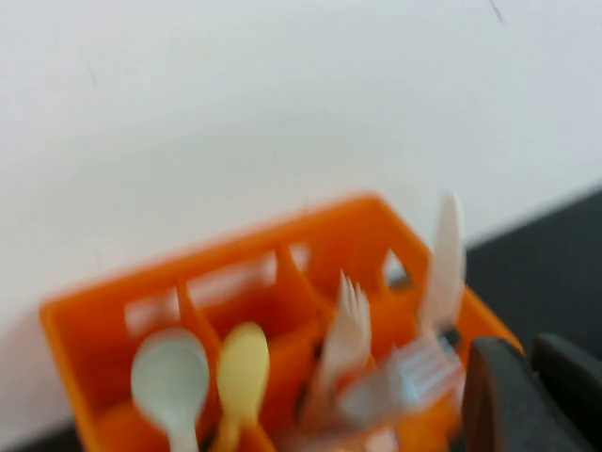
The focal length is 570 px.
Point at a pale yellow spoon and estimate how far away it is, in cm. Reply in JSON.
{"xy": [243, 366], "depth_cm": 27.1}
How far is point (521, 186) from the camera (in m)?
0.488
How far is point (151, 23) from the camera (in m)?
0.240
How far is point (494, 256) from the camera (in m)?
0.539
